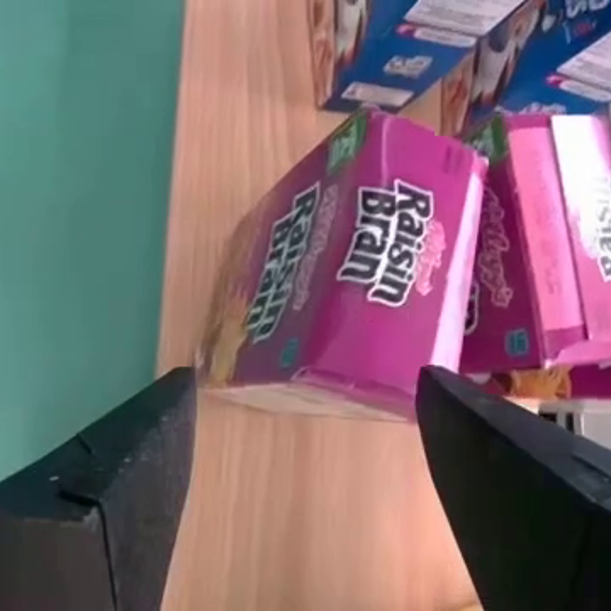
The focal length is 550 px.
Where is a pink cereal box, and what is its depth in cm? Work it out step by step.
Position in the image: (555, 306)
Opposite edges: (557, 117), (557, 365)
Size in pixels = 365 - 117 = 248 px
Physical size ≈ 6.8 cm
Depth = focal length × physical size / size in pixels = 550 × 6.8 / 248 = 15.1 cm
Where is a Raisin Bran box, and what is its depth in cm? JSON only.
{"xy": [341, 291], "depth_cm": 12.0}
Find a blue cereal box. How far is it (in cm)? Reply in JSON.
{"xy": [571, 51], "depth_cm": 21.6}
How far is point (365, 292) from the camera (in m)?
0.12
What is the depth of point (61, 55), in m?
0.28
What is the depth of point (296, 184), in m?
0.17
